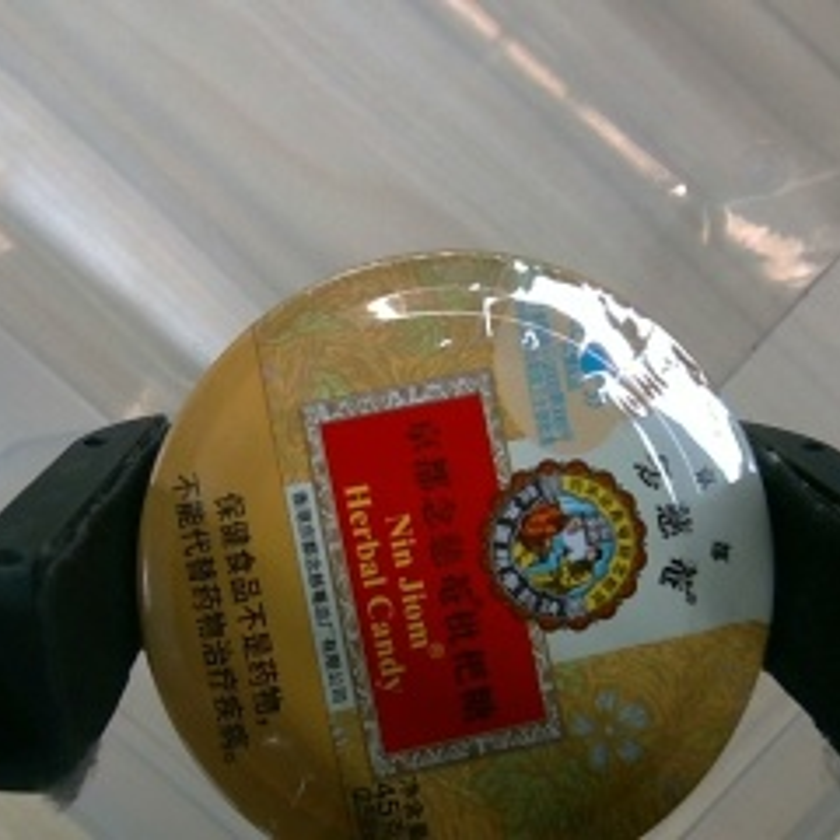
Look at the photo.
The real-world length of the red label @ 411,467 comes to approximately 31 millimetres.
Seen from the camera, the red label @ 411,467 lies at a depth of 72 millimetres.
A grasp on the red label @ 411,467 requires a jaw opening of about 13 millimetres.
The real-world distance between the red label @ 411,467 and the round candy tin @ 456,523 is approximately 7 millimetres.
